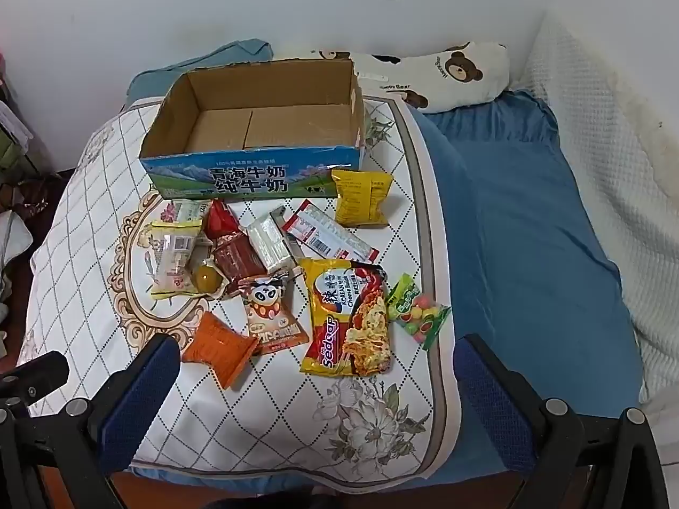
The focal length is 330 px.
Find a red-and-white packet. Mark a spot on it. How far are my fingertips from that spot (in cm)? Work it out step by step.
Where the fingertips would meet: pixel (320, 331), depth ≈ 12.9 cm
Red-and-white packet: pixel (330, 239), depth ≈ 50.0 cm
Forward = object depth − fingertip depth = 50.0 − 12.9 = 37.1 cm
Right of the fingertips ≈ 1.8 cm
Down from the fingertips ≈ -3.6 cm
Distance = √(forward² + right² + down²) = √(37.1² + 1.8² + (-3.6)²) = 37.3 cm
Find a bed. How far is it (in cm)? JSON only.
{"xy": [522, 210], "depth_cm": 89.5}
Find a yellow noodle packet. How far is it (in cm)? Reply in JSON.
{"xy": [351, 322], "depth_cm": 43.1}
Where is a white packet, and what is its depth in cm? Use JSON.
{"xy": [271, 242], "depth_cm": 48.3}
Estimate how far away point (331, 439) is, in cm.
38.6
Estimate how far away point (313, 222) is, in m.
0.514
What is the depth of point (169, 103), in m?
0.515
